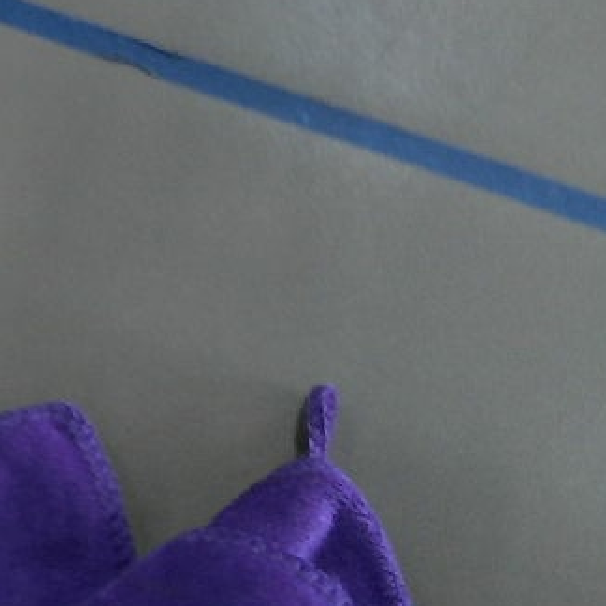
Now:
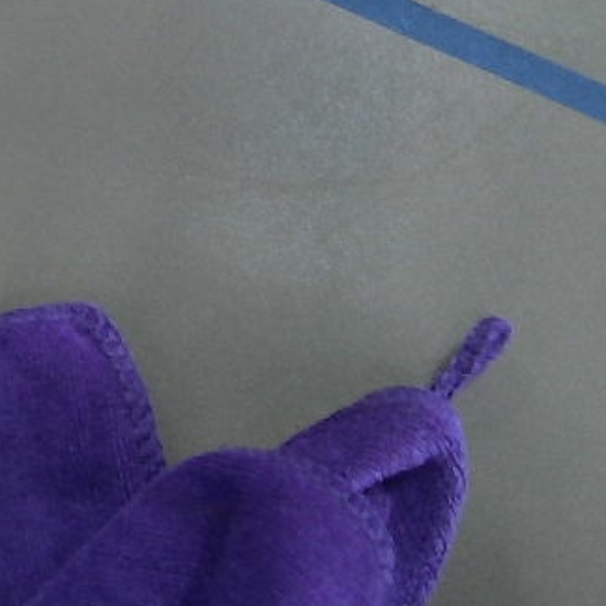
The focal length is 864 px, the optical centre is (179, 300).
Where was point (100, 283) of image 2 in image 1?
[56, 368]
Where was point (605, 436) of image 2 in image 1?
[495, 464]
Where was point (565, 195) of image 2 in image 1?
[451, 257]
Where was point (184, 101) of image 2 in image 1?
[118, 205]
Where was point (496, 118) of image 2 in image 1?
[388, 195]
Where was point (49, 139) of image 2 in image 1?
[6, 248]
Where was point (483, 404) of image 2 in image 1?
[389, 445]
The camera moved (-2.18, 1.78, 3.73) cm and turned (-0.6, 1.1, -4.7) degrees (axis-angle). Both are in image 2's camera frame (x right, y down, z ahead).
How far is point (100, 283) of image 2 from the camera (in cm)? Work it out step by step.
In image 1: (56, 368)
Lens distortion: small
Corrected for the turn = (56, 368) rotated by (0.6, -1.1, 4.7) degrees = (34, 348)
Shift in x = 34 - 100 = -66 px
Pixels from centre = 34 - 179 = -145 px
Depth = (focal length * move right - pixels from centre * move ahead) / shift = (864 * (-2.18) - (-145) * 3.73) / (-66) = (-1883.52 - (-540.85)) / (-66) = -1342.67 / (-66) = 20.3 cm
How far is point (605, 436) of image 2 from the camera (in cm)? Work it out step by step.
In image 1: (495, 464)
Lens distortion: small
Corrected for the turn = (495, 464) rotated by (0.6, -1.1, 4.7) degrees = (462, 478)
Shift in x = 462 - 605 = -143 px
Pixels from centre = 462 - 179 = 283 px
Depth = (focal length * move right - pixels from centre * move ahead) / shift = (864 * (-2.18) - 283 * 3.73) / (-143) = (-1883.52 - 1055.59) / (-143) = -2939.11 / (-143) = 20.6 cm
